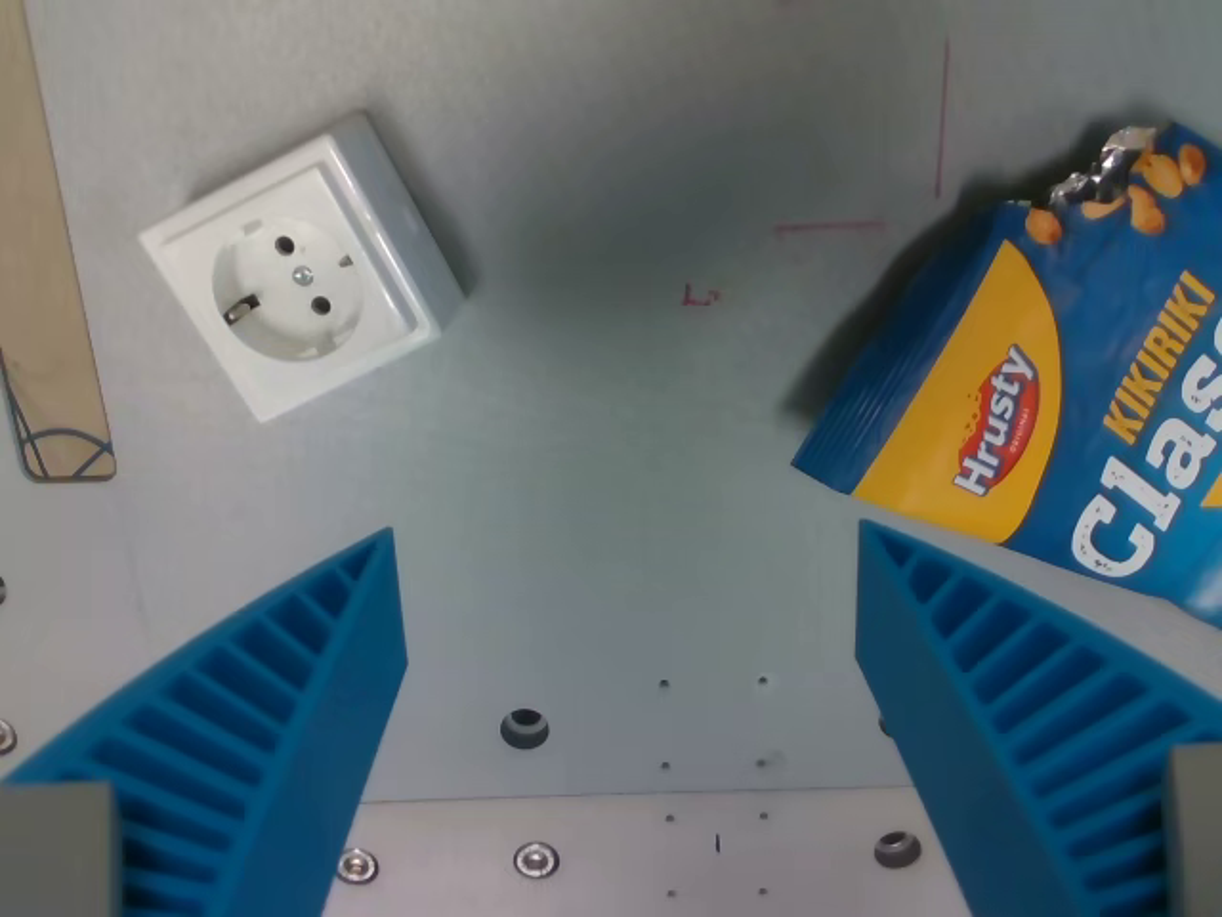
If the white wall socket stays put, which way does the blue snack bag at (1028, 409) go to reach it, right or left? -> left
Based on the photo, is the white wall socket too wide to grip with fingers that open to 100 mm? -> No
